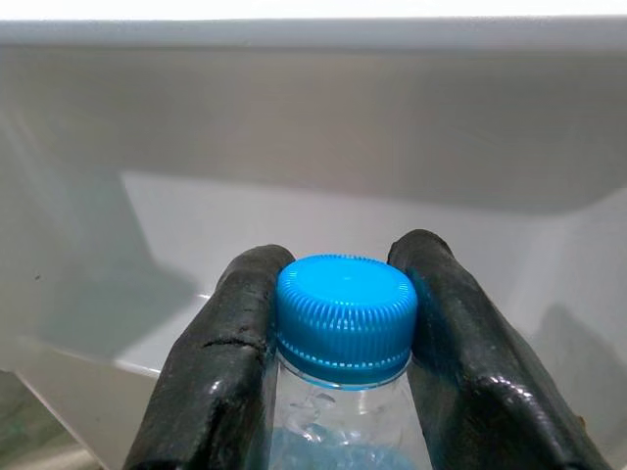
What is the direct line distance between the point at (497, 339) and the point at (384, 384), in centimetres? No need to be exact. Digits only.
2
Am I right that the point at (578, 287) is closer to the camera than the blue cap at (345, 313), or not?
No
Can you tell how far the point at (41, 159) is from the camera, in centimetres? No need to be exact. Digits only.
24
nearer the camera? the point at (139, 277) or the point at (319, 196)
point at (319, 196)
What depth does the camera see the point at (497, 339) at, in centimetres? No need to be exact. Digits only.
6
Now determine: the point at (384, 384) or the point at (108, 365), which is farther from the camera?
point at (108, 365)
